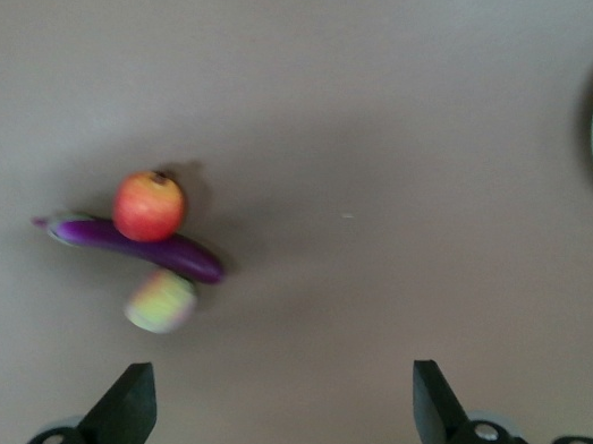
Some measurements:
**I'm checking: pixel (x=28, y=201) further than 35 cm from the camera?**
Yes.

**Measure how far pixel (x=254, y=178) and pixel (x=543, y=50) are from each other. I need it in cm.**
32.5 cm.

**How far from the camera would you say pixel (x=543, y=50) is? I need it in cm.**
40.4 cm.

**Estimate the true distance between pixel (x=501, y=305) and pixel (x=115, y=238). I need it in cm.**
45.7 cm.

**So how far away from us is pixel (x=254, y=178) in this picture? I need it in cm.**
51.1 cm.

